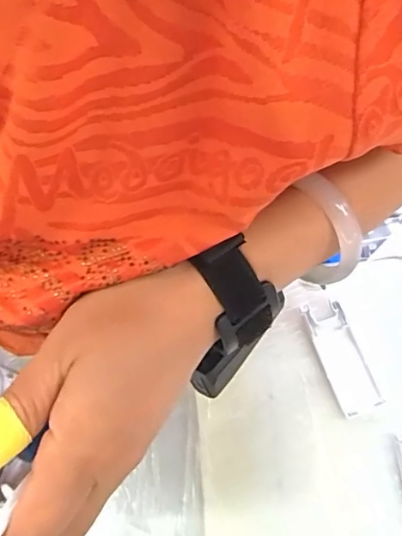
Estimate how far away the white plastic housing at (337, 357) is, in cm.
44.7
